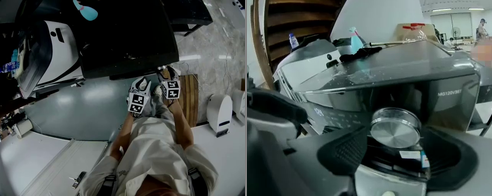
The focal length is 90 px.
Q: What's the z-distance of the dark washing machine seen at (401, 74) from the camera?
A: 9.2 cm.
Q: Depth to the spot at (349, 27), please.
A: 135.4 cm.
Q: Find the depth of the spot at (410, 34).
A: 62.1 cm.
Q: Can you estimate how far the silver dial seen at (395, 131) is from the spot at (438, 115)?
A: 5.4 cm.
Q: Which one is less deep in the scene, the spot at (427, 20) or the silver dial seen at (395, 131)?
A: The silver dial seen at (395, 131).
